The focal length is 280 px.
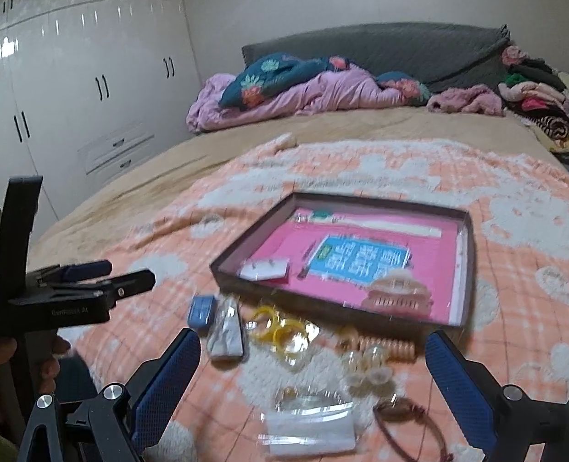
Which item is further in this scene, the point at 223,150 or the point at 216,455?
the point at 223,150

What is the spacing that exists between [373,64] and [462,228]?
187.9cm

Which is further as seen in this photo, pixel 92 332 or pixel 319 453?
pixel 92 332

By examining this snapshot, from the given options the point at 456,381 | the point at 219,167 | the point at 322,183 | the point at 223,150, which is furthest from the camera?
the point at 223,150

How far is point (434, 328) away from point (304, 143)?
85.0cm

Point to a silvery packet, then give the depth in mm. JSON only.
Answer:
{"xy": [226, 332], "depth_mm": 281}

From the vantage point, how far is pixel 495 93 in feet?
4.481

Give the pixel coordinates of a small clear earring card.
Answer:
[266, 269]

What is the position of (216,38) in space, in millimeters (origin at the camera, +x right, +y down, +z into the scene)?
(-754, -2012, 2370)

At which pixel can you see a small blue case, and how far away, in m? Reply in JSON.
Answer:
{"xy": [202, 312], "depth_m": 0.316}

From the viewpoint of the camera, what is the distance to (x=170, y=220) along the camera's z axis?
56.9 centimetres

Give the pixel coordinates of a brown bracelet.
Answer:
[412, 431]

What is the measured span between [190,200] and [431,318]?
2.014ft

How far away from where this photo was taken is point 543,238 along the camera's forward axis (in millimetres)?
303

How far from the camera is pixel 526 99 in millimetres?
991

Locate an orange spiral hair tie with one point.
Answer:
(377, 344)

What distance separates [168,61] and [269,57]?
1.486 meters

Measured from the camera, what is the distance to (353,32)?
1707 mm

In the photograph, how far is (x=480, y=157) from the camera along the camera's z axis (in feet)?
1.974

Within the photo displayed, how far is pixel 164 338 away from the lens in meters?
0.319

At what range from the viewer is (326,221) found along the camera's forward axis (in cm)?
46.4

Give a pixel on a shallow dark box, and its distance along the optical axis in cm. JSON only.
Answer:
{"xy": [329, 305], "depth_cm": 26.7}

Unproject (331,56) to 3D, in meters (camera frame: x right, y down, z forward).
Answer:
(0.320, -1.362, 1.853)
